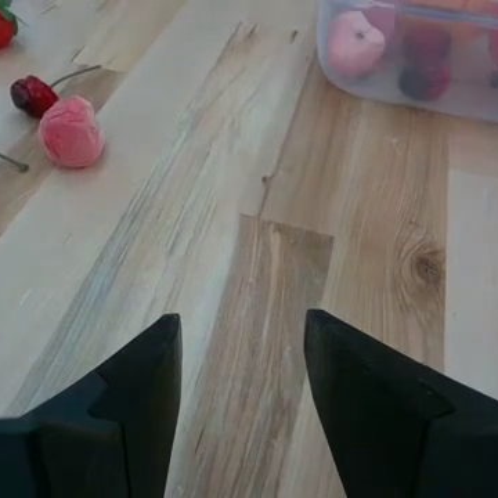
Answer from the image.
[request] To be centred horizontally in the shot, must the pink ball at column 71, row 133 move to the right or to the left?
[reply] Right
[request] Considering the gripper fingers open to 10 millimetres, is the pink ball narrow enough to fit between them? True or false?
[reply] False
